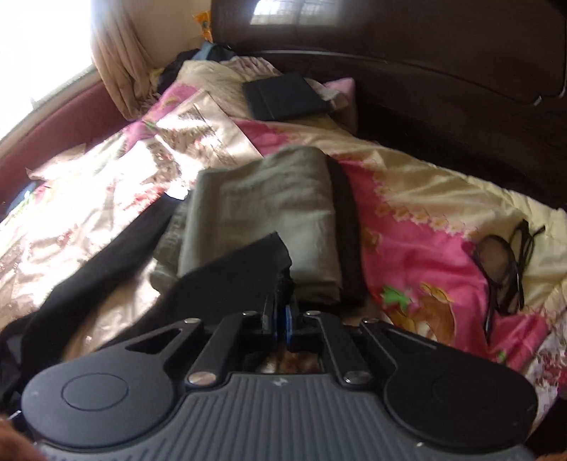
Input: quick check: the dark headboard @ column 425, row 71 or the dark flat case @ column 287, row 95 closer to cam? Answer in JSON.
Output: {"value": "dark headboard"}
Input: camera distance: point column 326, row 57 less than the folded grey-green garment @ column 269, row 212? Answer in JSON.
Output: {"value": false}
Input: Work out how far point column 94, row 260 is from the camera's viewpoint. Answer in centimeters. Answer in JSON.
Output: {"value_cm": 39.5}
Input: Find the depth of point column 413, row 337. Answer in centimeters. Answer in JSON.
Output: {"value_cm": 7.3}
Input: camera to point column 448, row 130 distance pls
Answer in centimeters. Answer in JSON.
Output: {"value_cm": 36.9}
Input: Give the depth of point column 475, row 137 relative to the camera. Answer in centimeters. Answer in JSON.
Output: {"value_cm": 32.8}
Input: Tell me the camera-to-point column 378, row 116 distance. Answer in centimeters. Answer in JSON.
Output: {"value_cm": 49.9}
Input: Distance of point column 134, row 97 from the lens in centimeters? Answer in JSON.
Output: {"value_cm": 158.6}
